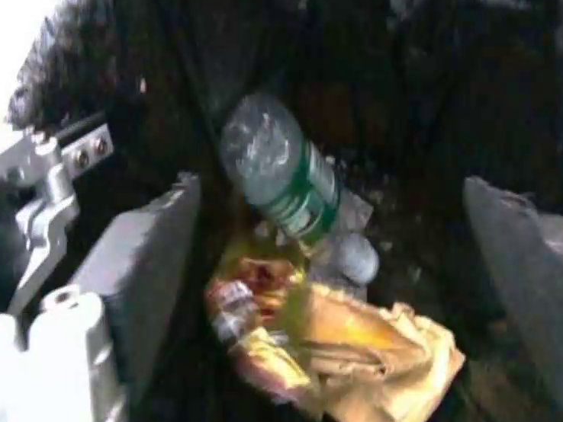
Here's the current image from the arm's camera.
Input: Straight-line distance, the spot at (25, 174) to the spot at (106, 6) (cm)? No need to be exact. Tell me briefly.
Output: About 7 centimetres, straight-line.
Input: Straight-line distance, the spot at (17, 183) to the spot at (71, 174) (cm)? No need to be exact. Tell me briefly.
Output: About 2 centimetres, straight-line.
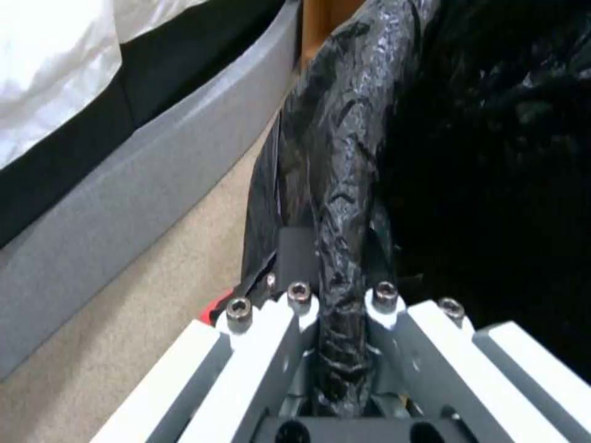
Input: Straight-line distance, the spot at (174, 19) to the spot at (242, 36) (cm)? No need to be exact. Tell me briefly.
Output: About 24 centimetres, straight-line.
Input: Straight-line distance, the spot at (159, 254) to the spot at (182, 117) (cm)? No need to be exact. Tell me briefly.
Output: About 22 centimetres, straight-line.
